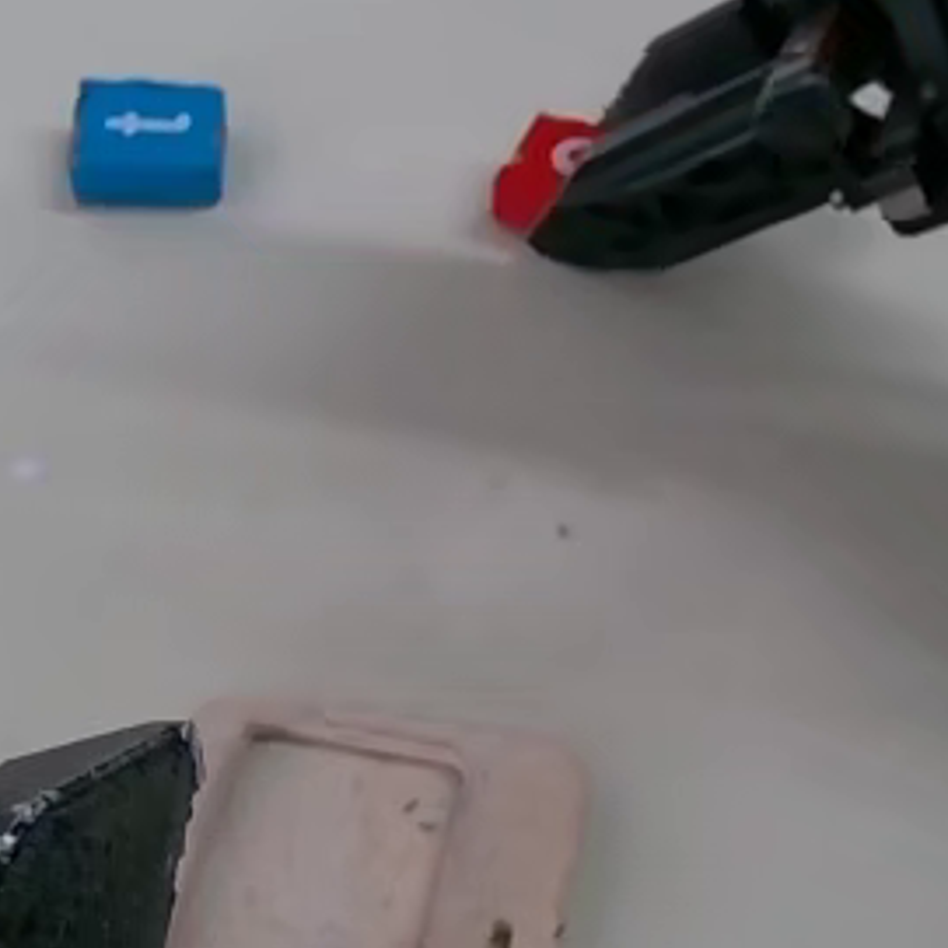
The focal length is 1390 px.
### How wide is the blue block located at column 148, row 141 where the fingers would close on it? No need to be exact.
The real width of the blue block located at column 148, row 141 is roughly 0.03 metres.

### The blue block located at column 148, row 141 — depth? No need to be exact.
Seen from the camera, the blue block located at column 148, row 141 lies at a depth of 0.27 metres.

